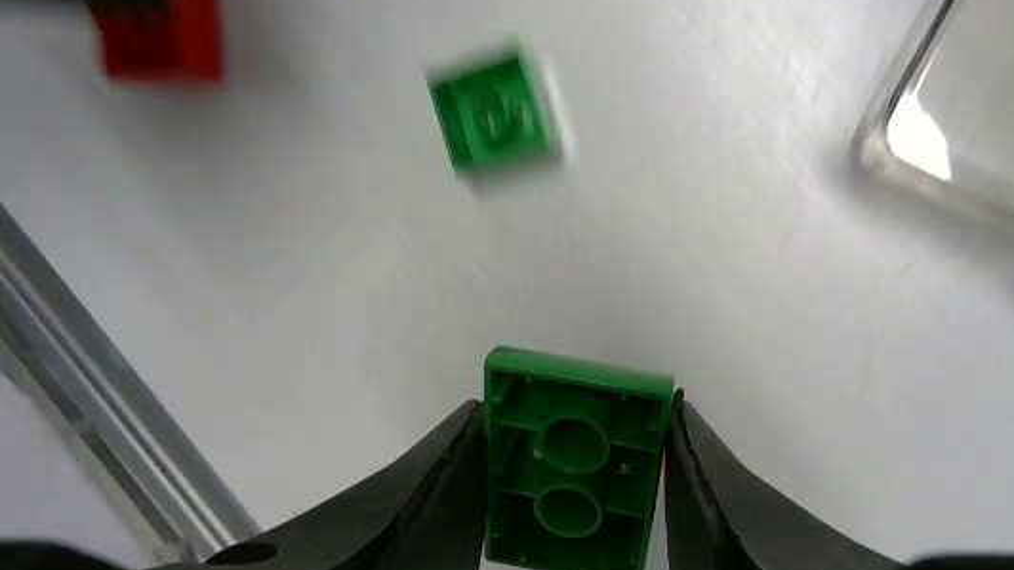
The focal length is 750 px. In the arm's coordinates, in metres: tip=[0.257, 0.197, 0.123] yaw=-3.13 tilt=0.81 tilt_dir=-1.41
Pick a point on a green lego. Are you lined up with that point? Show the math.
Green lego: pixel (574, 473)
Going straight down, the gripper lands at: (578, 418)
Offset right in the picture ~ 0.003 m
Offset up in the picture ~ -0.006 m
Picture right, in the arm's axes = (cos(yaw), sin(yaw)) = (cos(-3.13), sin(-3.13)) = (-1.000, -0.012)
Picture up, in the arm's axes = (-sin(yaw), cos(yaw)) = (0.012, -1.000)
Move = offset right * picture right + offset up * picture up = 0.003 * (-1.000, -0.012) + (-0.006) * (0.012, -1.000) = (-0.003, 0.006) m
Goal = tip + move = (0.257, 0.197) + (-0.003, 0.006) = (0.254, 0.203) m
Distance to move = sqrt((-0.003)**2 + 0.006**2) = 0.007 m
Lined up (within 0.02 m)? 0.007 < 0.02, so yes
